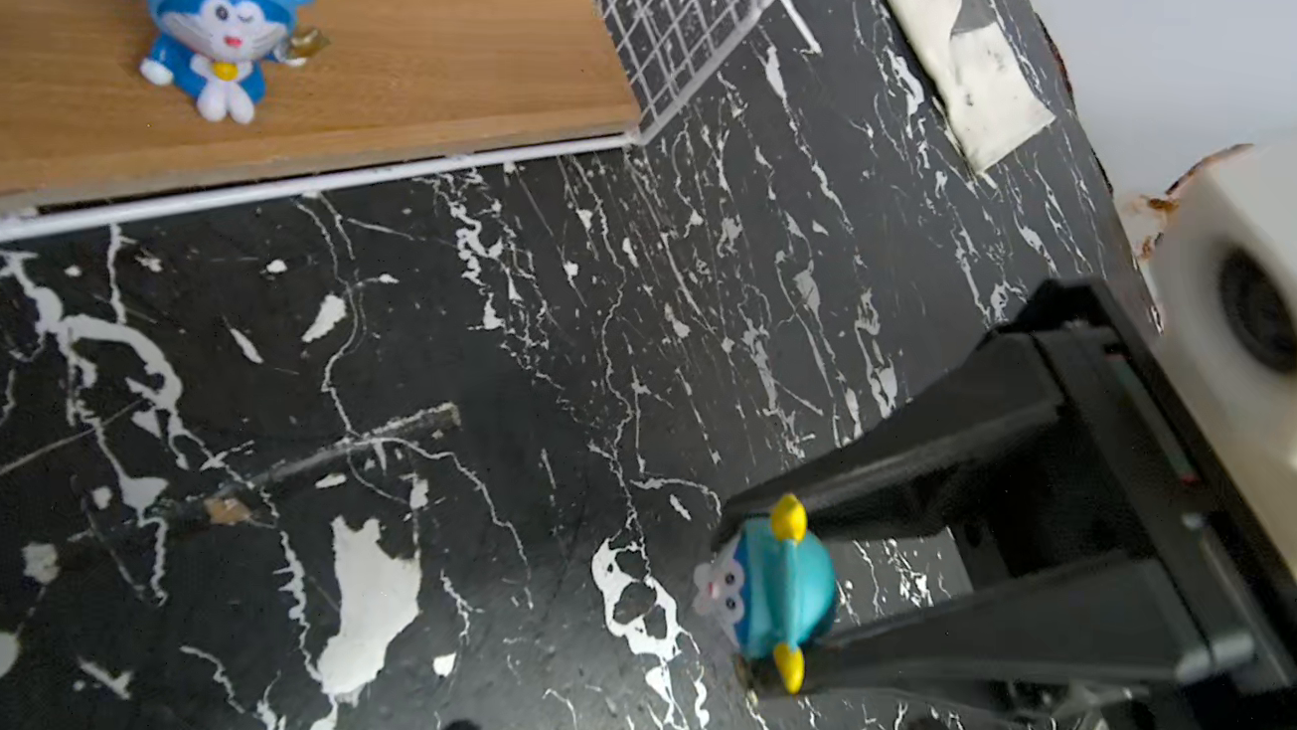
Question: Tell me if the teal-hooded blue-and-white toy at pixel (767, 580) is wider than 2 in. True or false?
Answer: false

